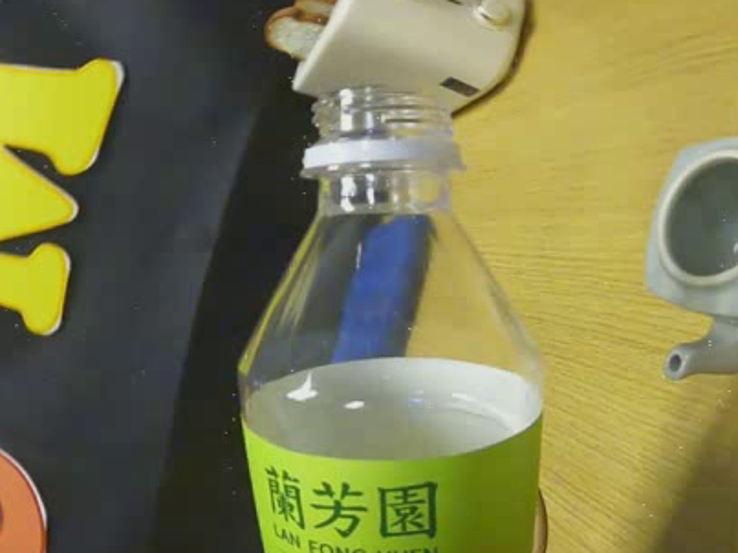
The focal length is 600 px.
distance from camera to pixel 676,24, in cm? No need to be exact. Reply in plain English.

Along the camera's viewing axis, pixel 676,24 is 28 cm out.

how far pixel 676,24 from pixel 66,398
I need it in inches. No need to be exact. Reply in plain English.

The 3D distance between pixel 676,24 and pixel 66,398 comes to 28 in.

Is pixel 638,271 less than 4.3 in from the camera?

No.

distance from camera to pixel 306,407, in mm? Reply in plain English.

From the lens, pixel 306,407 is about 93 mm away.

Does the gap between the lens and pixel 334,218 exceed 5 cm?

Yes.

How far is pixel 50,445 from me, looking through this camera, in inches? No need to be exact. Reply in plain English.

Pixel 50,445 lies at roughly 24 in from the camera.

